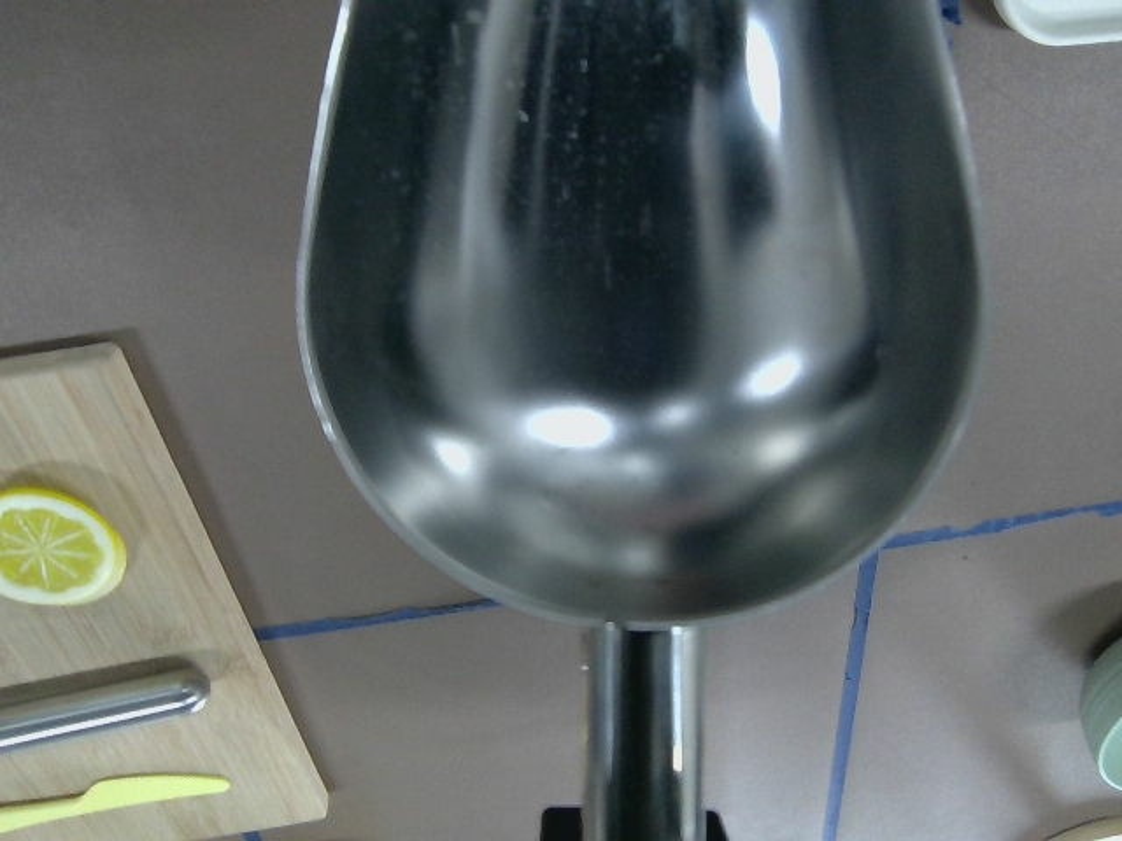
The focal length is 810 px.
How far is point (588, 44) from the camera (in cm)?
11.3
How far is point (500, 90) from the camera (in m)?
0.112
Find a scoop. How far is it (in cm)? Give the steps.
Position in the image: (637, 296)
Edge pixels: (323, 420), (958, 420)
Span in pixels = 958 - 323 = 635 px
Real span: about 8.4 cm
Distance = focal length * real span / span in pixels = 810 * 8.4 / 635 = 10.7 cm
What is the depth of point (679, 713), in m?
0.082
